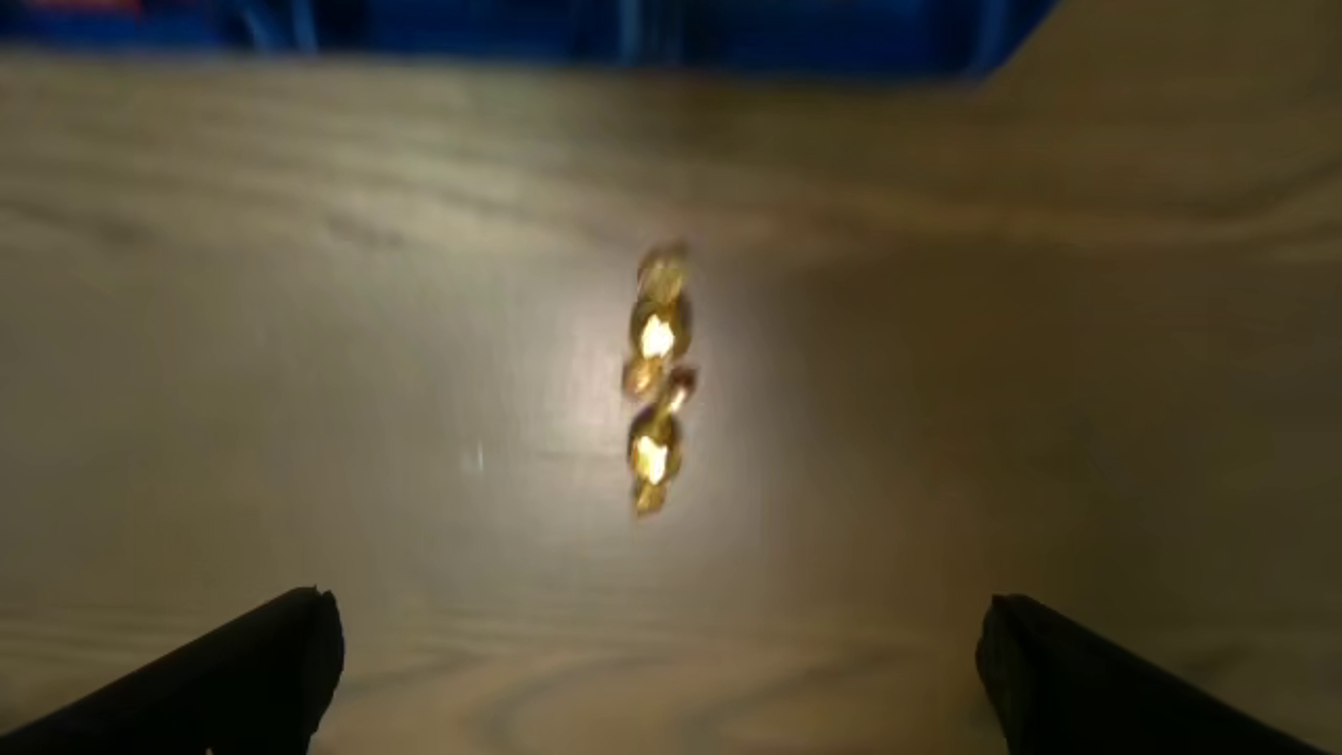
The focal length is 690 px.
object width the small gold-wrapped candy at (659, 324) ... 0.022 m
